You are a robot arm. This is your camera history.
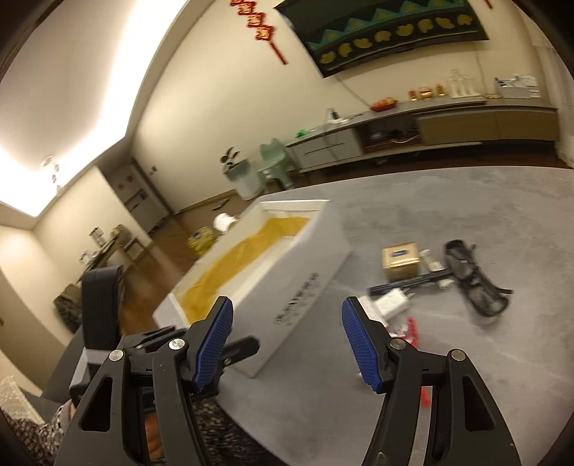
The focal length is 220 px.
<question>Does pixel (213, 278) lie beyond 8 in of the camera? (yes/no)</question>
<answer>Yes.</answer>
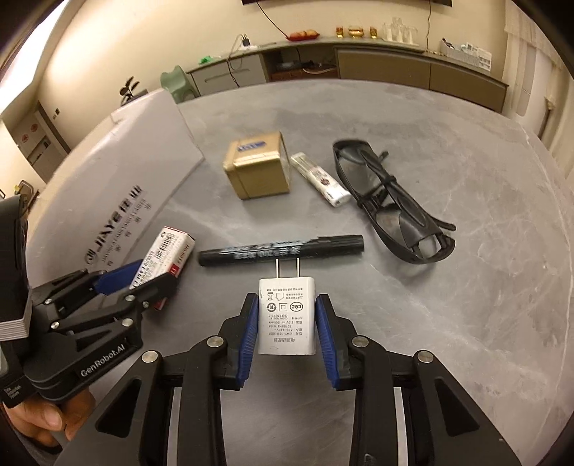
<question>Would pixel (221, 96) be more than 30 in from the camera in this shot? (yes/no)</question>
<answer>No.</answer>
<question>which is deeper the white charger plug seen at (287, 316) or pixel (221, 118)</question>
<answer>Pixel (221, 118).</answer>
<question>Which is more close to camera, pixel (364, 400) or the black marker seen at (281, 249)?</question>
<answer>Pixel (364, 400).</answer>
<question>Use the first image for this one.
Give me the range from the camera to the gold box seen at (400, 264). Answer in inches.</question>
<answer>11.2 in.</answer>
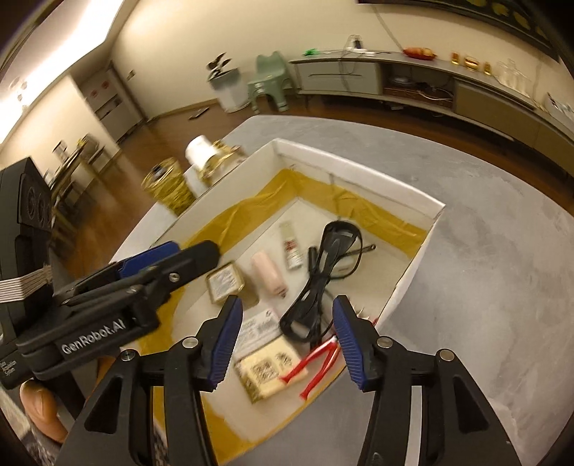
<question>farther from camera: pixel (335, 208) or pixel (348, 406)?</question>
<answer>Pixel (335, 208).</answer>
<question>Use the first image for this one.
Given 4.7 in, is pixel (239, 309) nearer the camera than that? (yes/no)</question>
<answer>No.</answer>
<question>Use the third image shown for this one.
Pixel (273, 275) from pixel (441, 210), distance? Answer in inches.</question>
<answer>7.7 in.</answer>
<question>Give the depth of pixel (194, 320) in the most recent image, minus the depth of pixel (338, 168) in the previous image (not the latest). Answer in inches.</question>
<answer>4.3 in.</answer>
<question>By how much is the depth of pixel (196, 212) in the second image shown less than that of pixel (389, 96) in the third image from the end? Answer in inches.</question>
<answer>43.8 in.</answer>
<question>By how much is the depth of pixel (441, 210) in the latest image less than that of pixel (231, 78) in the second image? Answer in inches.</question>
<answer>43.0 in.</answer>
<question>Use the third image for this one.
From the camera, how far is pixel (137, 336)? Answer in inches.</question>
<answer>2.9 in.</answer>
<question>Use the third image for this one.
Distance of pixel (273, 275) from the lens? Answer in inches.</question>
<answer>10.4 in.</answer>
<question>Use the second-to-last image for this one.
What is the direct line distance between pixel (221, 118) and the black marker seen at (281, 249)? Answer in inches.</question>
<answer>12.8 in.</answer>
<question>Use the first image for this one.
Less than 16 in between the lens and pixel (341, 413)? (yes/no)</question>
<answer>Yes.</answer>
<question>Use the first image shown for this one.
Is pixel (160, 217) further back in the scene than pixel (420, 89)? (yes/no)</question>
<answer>Yes.</answer>
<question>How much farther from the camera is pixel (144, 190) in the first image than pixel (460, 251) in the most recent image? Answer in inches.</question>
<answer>192.0 in.</answer>
